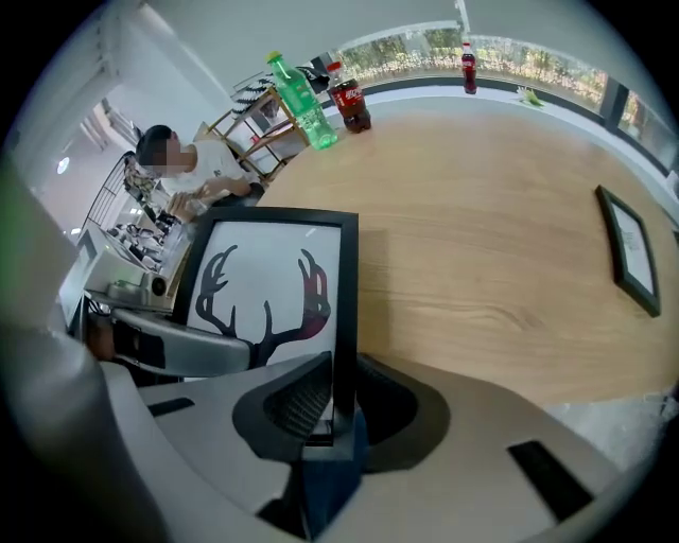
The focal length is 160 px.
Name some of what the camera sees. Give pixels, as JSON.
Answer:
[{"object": "long window band", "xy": [423, 46]}, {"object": "plain pale wall", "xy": [245, 31]}]

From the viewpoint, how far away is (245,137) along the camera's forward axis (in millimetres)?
1260

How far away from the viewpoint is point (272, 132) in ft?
3.401

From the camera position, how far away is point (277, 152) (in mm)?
1306

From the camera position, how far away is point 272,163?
1519 millimetres
